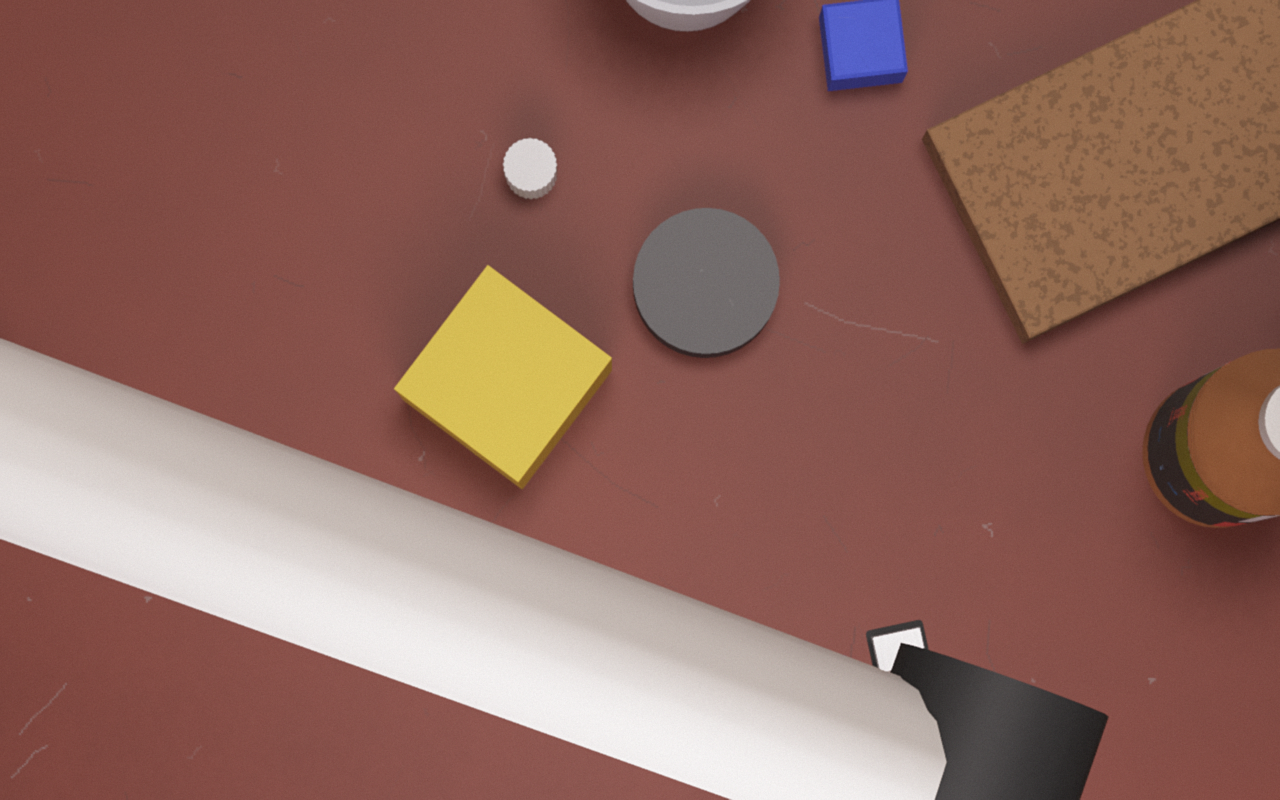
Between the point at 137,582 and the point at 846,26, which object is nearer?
the point at 137,582

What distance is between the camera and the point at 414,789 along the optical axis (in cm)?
142.0

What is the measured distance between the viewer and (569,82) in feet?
4.728

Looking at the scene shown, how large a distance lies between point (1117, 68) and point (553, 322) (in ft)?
0.804

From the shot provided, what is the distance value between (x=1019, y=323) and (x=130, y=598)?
36.6 cm

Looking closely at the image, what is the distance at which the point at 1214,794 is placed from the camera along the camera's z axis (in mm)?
1422

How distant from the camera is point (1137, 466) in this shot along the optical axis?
1.431 meters

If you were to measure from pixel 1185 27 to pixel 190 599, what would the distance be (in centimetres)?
64.2

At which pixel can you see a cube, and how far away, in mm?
[862,44], 1413 mm

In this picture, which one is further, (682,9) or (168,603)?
(168,603)

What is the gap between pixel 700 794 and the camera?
142.1cm

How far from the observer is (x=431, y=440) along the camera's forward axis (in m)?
1.430

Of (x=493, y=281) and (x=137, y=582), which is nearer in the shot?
(x=137, y=582)

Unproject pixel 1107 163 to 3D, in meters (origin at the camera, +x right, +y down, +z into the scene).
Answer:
(0.183, -0.092, 1.412)

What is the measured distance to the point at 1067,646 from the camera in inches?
56.14

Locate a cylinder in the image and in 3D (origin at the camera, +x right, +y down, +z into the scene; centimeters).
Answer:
(705, 282), at (2.6, -4.6, 141.5)

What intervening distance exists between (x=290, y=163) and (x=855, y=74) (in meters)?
0.227

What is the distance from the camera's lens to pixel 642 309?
141.4 cm

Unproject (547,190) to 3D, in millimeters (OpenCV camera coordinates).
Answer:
(-37, -83, 1430)
